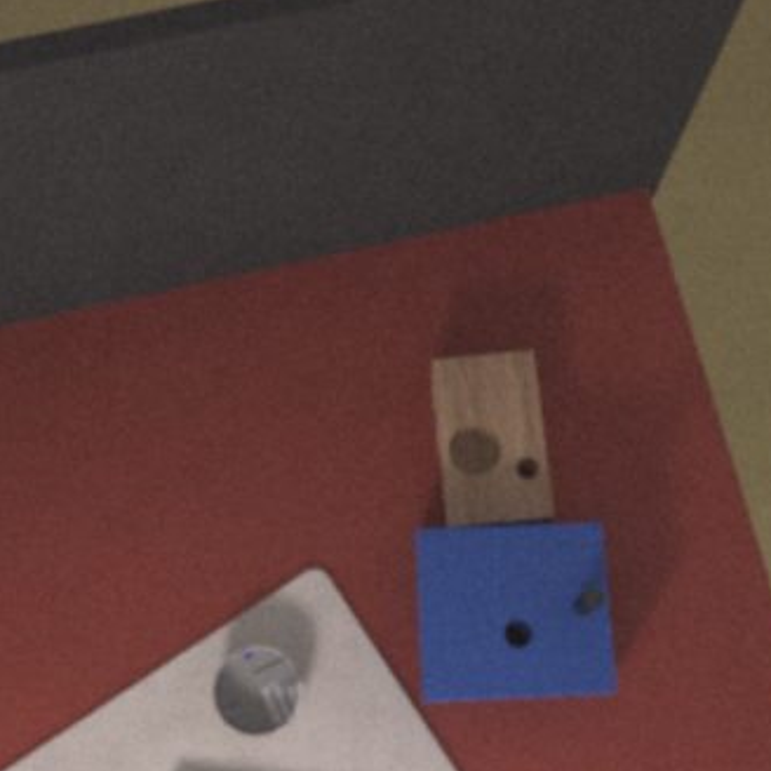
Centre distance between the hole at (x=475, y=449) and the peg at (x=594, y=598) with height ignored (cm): 15.2 cm
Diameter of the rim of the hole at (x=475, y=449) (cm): 4.3 cm
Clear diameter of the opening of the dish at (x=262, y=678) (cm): 6.7 cm
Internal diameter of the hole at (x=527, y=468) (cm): 1.8 cm
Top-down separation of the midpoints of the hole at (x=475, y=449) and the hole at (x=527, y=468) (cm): 4.5 cm
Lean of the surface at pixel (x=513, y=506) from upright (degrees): 89 deg
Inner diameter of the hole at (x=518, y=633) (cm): 2.1 cm
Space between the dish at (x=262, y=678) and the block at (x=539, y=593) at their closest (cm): 9.3 cm
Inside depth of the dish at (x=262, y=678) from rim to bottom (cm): 1.8 cm
